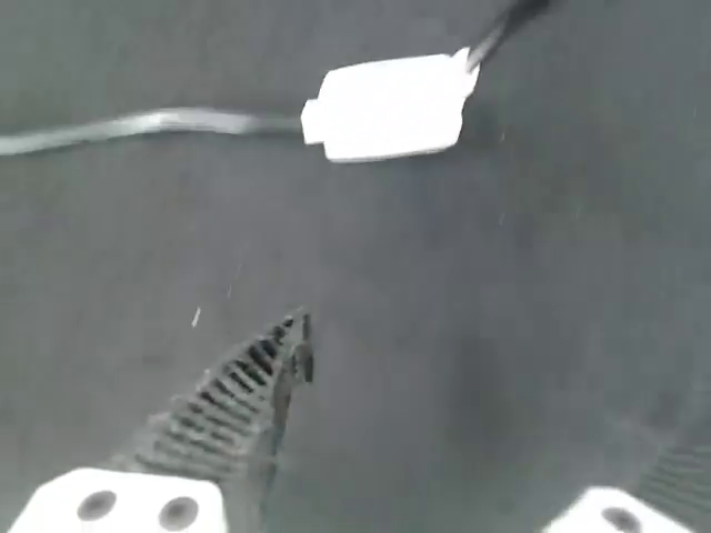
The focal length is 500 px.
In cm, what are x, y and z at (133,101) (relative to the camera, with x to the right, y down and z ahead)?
(-8.1, -5.9, 19.0)

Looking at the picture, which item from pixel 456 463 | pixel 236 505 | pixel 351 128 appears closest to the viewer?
pixel 236 505

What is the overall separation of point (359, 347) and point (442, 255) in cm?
5.0

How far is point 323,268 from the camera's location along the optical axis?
201 millimetres

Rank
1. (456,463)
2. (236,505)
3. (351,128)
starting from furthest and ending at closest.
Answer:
(456,463), (351,128), (236,505)

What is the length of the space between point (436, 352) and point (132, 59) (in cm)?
16.4

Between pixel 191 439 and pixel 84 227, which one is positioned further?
pixel 84 227

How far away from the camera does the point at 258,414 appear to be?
0.307 feet

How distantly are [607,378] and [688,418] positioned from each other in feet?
0.141

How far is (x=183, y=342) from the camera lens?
197 mm

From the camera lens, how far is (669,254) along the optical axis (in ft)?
0.706

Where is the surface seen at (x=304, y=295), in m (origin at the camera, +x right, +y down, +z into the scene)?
(-0.018, 0.015, 0.201)

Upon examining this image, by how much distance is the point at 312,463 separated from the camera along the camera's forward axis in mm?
205

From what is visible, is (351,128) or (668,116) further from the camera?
(668,116)

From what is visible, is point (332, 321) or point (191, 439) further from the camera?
point (332, 321)

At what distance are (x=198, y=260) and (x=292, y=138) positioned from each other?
6.0 cm

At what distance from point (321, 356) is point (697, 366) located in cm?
16.3

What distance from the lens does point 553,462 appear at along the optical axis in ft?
0.707

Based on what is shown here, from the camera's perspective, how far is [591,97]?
20.9cm

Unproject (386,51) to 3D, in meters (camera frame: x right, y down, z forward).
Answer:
(0.015, -0.082, 0.199)

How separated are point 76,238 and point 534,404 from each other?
19.5cm

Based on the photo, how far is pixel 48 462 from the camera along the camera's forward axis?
195 mm

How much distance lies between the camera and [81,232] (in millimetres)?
191
